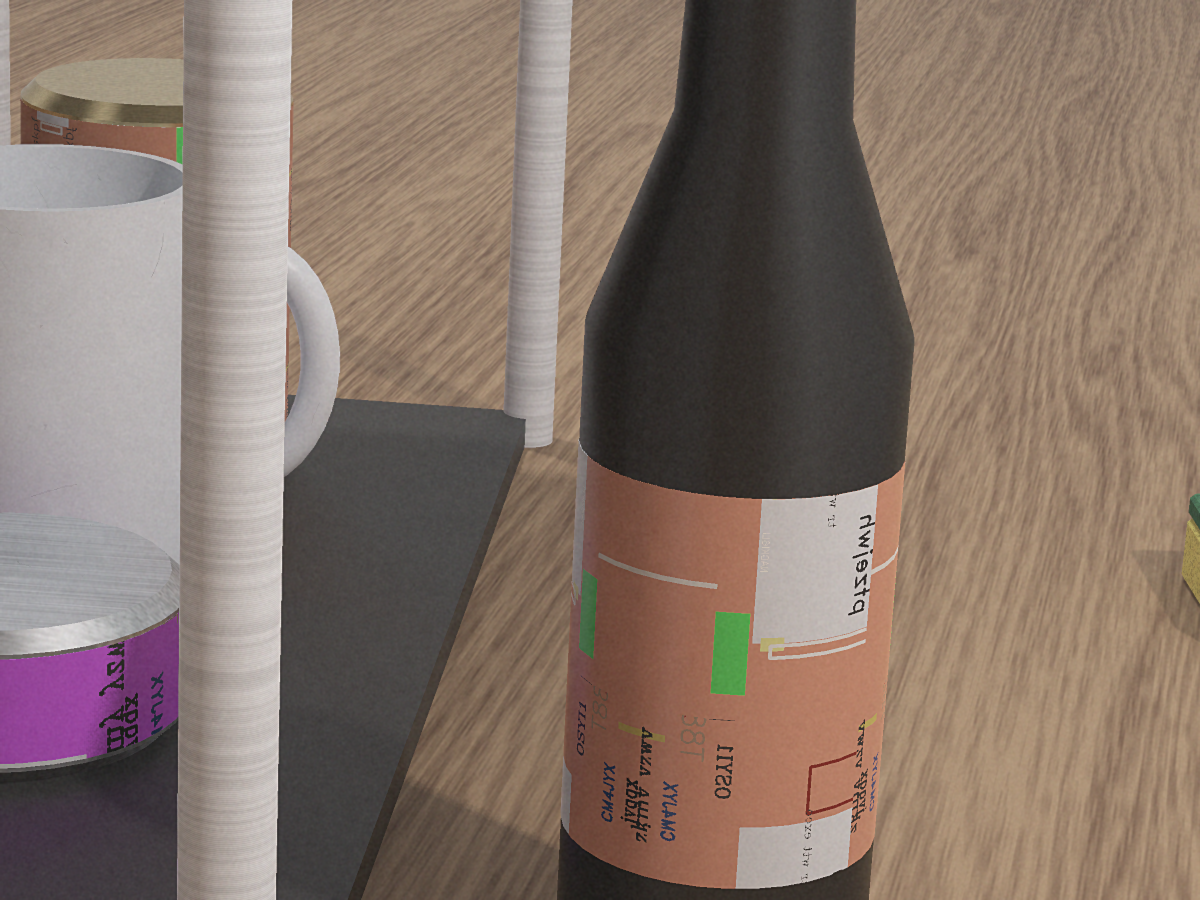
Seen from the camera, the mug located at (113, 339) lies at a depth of 75.8 centimeters.
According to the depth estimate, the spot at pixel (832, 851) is 57.3 centimeters from the camera.
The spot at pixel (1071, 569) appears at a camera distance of 86.2 centimeters.
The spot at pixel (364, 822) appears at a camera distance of 66.0 centimeters.
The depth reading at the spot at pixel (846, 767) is 56.9 centimeters.
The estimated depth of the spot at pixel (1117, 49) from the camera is 166.0 centimeters.
